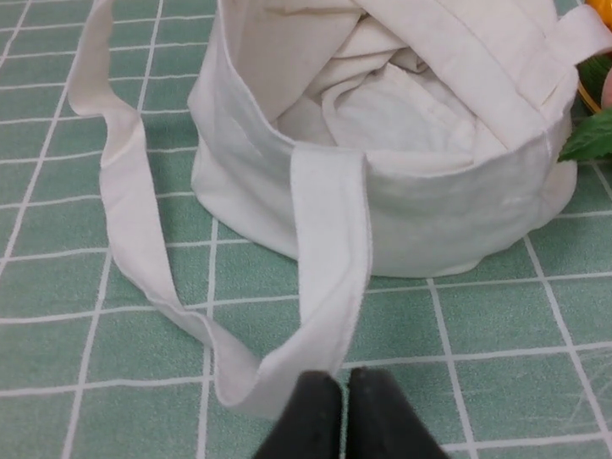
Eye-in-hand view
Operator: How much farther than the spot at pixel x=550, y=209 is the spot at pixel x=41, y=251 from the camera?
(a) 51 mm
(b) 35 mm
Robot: a
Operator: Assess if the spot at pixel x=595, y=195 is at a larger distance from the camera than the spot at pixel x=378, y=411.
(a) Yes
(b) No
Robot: a
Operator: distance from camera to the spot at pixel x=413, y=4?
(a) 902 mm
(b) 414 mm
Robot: b
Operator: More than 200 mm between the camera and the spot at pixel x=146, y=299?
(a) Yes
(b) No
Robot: a
